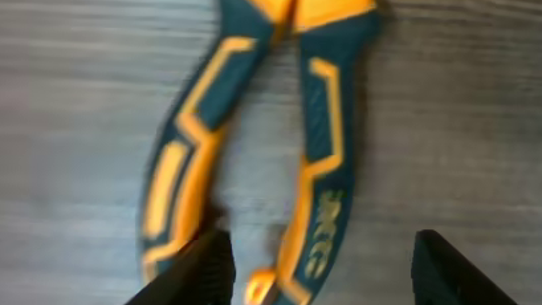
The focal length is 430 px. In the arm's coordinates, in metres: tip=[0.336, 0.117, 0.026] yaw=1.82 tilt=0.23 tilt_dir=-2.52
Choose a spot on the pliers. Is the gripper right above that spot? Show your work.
Pliers: at (324, 130)
Spot straight below the gripper: (329, 211)
Error right in the image ≈ -0.002 m
Error up in the image ≈ 0.022 m
Image right, in the arm's axes = (cos(yaw), sin(yaw)) = (cos(1.82), sin(1.82)) = (-0.247, 0.969)
Image up, in the arm's axes = (-sin(yaw), cos(yaw)) = (-0.969, -0.247)
Move = error right * image right + error up * image up = -0.002 * (-0.247, 0.969) + 0.022 * (-0.969, -0.247) = (-0.021, -0.007) m
Goal = tip + move = (0.336, 0.117) + (-0.021, -0.007) = (0.315, 0.110) m
Distance to move = sqrt((-0.021)^2 + (-0.007)^2) = 0.022 m
Lined up (within 0.02 m)? 0.022 >= 0.02, so no
